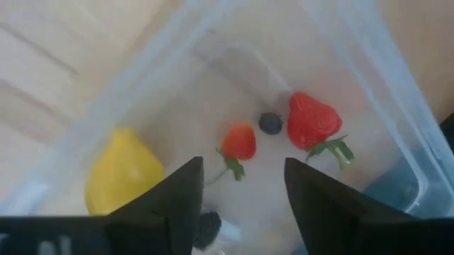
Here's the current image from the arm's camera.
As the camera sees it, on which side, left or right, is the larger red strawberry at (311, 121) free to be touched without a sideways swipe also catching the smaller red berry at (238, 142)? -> right
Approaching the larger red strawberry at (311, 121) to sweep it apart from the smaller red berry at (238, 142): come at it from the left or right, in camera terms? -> left
